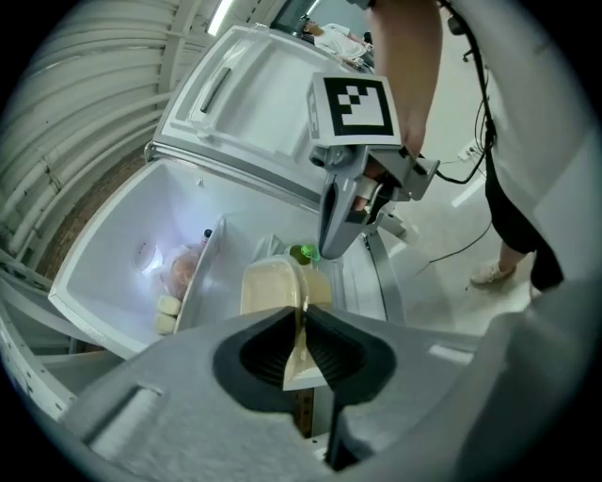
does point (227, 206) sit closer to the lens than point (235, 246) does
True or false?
True
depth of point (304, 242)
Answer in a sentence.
It's roughly 602 millimetres from the lens.
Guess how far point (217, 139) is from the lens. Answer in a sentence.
The depth is 287 millimetres.
